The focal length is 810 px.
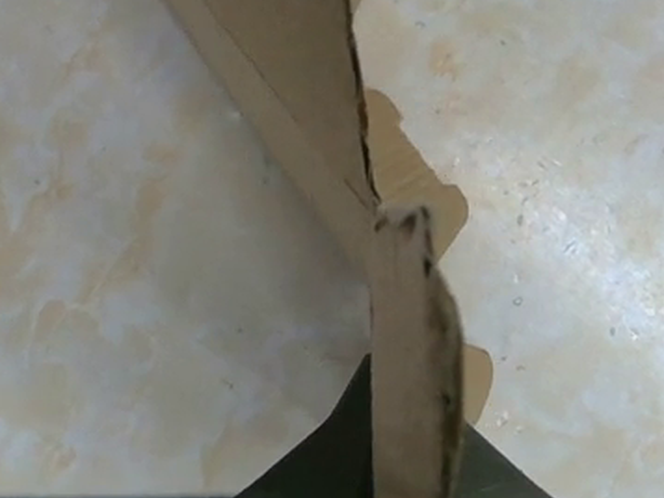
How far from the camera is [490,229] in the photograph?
10.90 inches

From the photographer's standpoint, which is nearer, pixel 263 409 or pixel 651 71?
pixel 263 409

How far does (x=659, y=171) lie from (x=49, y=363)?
0.22 metres

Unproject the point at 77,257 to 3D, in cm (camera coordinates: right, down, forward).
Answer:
(-8.2, 0.3, 27.0)

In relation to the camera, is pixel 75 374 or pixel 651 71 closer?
pixel 75 374

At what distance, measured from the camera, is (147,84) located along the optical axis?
0.28m

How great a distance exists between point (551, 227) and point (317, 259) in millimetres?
83

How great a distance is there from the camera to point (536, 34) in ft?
0.94

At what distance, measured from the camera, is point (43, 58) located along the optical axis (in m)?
0.28

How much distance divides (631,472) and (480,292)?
0.08 meters

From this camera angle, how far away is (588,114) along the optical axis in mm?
284

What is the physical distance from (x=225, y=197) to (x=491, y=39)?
110 mm

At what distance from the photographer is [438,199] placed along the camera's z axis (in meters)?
0.28

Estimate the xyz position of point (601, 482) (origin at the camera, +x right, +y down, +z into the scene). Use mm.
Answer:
(93, 80, 267)

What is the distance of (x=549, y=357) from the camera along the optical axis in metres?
0.27

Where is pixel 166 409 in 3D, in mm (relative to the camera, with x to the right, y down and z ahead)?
(-53, 52, 264)

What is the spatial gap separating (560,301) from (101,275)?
0.15 meters

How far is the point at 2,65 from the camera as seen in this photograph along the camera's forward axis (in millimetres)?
277

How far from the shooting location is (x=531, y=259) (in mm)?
276

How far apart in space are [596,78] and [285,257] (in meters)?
0.13
